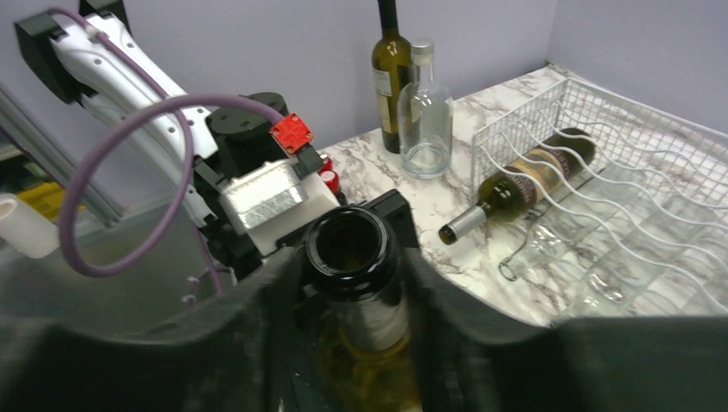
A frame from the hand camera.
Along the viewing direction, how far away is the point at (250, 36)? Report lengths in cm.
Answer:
The camera is 63.5 cm from the point at (250, 36).
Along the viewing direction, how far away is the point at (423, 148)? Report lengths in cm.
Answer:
I'd estimate 63.9 cm.
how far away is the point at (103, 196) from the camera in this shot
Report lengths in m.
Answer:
0.706 m, roughly.
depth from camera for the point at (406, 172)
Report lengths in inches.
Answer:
About 27.5 in from the camera.
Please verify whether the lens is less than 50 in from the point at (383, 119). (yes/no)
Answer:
yes
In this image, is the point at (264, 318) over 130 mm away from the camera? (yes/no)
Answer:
no
